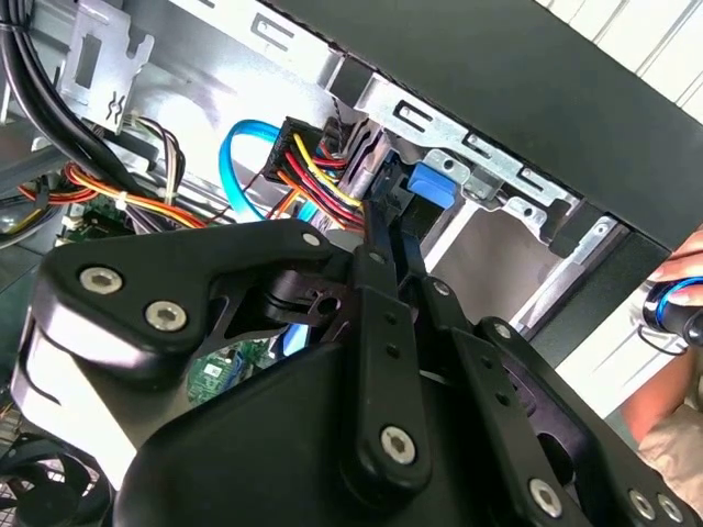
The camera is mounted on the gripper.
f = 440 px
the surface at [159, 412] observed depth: 6.8 centimetres
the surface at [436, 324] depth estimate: 10.9 centimetres
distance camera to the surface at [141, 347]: 6.5 centimetres
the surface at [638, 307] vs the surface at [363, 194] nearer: the surface at [363, 194]
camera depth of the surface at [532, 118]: 12.7 centimetres
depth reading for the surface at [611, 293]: 15.8 centimetres
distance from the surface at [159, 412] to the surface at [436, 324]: 6.6 centimetres
